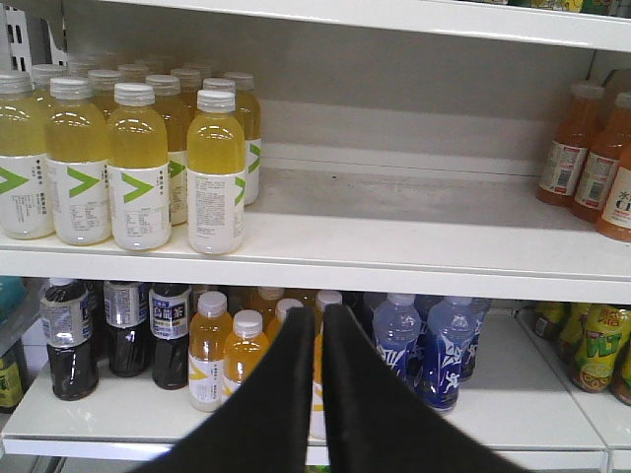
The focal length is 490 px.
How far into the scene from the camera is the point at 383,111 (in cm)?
83.8

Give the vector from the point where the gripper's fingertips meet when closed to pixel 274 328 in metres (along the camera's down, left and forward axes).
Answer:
(0.122, 0.054, 0.564)

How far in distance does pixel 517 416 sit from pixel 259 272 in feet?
1.661

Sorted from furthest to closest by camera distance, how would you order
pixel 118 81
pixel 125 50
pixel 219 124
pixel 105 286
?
1. pixel 125 50
2. pixel 105 286
3. pixel 118 81
4. pixel 219 124

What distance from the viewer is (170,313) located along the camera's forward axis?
2.349 feet

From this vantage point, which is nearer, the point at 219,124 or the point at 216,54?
the point at 219,124

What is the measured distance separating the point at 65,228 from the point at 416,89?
575 mm

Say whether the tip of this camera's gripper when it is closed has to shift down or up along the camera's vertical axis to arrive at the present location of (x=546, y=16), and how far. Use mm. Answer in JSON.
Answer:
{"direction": "up", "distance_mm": 226}

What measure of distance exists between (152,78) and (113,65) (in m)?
0.125

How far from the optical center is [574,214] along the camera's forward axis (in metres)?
0.791

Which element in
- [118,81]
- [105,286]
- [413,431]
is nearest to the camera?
[413,431]

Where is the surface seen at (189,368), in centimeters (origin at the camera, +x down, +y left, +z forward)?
(21.4, 17.9, 71.2)

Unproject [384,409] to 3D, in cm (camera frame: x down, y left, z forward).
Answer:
(2.9, -1.1, 7.4)

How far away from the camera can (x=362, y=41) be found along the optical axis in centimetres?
78.7

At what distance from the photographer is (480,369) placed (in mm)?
876

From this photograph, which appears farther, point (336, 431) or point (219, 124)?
point (219, 124)

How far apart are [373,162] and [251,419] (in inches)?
32.48

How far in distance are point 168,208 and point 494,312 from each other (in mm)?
739

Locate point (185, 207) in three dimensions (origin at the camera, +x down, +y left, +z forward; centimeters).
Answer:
(-1.7, 16.4, 63.2)

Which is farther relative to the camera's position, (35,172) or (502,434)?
(502,434)

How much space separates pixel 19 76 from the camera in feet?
1.689

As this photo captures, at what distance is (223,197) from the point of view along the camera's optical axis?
0.541m

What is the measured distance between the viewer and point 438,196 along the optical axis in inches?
32.14

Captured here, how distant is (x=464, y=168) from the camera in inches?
35.10

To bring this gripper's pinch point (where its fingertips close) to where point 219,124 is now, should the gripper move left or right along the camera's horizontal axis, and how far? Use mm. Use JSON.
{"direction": "left", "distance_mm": 99}

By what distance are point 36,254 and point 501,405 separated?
0.716 metres

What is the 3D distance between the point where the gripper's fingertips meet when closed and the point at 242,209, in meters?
0.460
